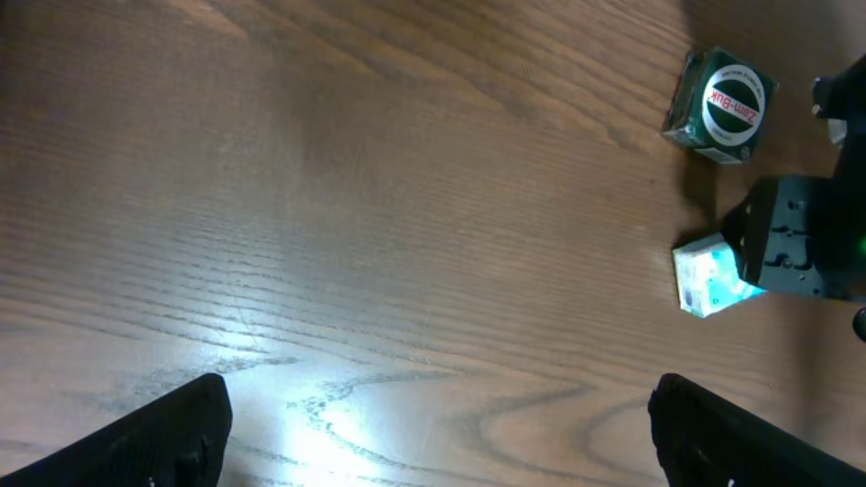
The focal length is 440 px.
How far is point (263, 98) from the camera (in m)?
0.252
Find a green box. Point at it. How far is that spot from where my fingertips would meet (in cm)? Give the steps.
Where the fingertips would meet: at (432, 400), depth ≈ 9.5 cm
Green box: at (725, 92), depth ≈ 30.7 cm
Ahead = object depth − fingertip depth = 30.7 − 9.5 = 21.2 cm
Right of the fingertips ≈ 20.5 cm
Down from the fingertips ≈ -14.1 cm
Straight-line distance = √(ahead² + right² + down²) = √(21.2² + 20.5² + (-14.1)²) = 32.7 cm
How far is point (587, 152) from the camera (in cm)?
31.2
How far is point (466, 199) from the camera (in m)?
0.293
